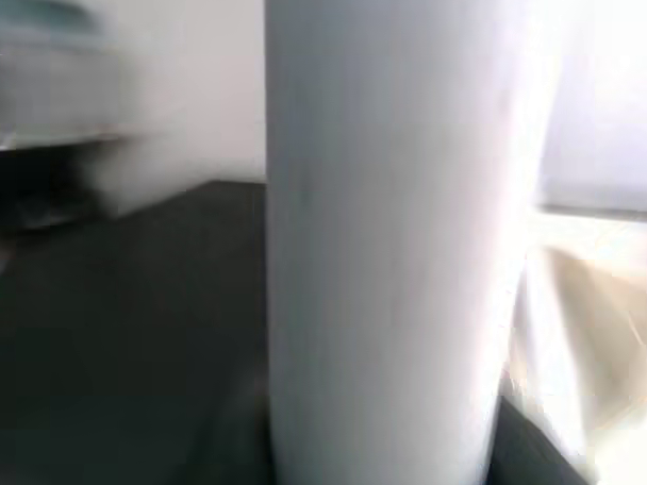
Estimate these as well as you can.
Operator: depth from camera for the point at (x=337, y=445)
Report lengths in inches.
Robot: 2.7
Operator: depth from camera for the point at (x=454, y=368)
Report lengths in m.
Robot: 0.064
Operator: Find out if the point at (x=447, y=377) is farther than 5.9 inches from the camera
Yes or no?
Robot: no
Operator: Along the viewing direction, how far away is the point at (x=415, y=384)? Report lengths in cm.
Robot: 6.4
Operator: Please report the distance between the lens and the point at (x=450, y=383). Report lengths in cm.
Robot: 6.5
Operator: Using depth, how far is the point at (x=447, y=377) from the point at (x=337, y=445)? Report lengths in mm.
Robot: 21
